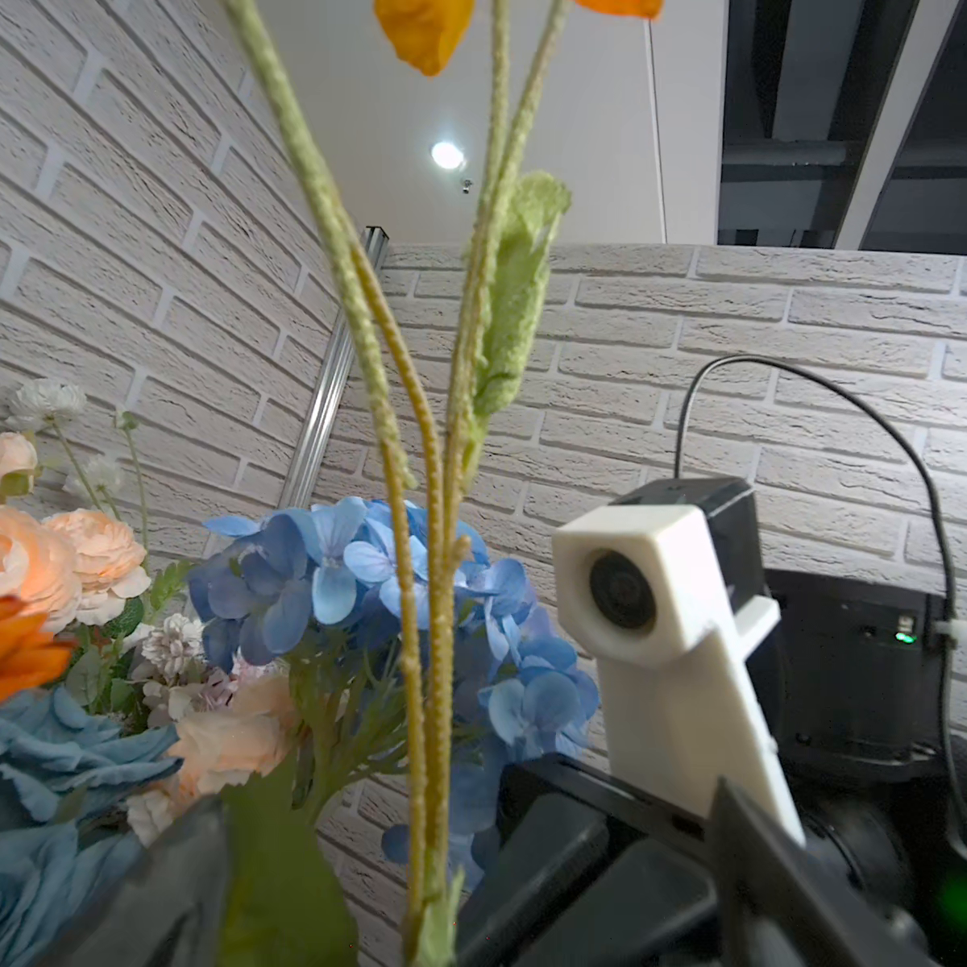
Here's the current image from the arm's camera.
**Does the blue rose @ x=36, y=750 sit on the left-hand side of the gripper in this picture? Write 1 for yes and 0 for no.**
1

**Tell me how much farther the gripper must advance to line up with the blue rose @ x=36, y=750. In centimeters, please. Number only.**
6.5

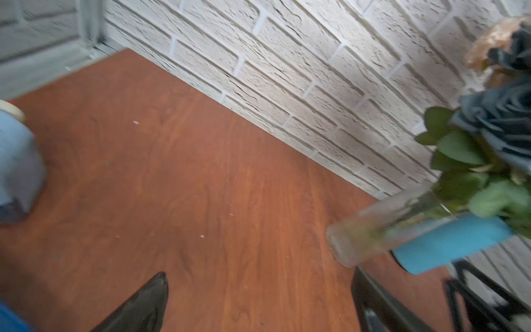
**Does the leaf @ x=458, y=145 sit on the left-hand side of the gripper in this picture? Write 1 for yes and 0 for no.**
0

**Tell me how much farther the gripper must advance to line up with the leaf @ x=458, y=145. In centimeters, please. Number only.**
15.6

